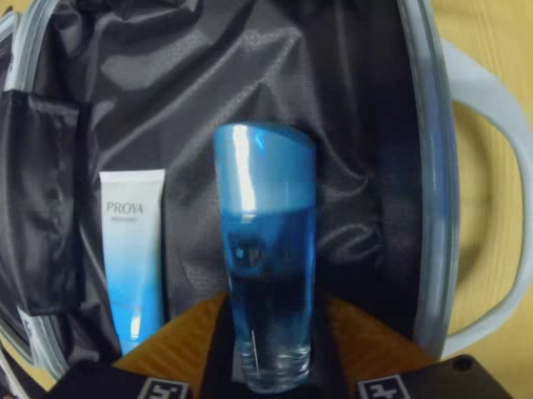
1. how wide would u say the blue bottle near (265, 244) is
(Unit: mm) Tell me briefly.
A gripper closing on the blue bottle near (265, 244) needs an opening of about 34 mm.
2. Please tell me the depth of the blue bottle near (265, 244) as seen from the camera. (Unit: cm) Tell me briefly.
The z-distance from the camera to the blue bottle near (265, 244) is 12.1 cm.
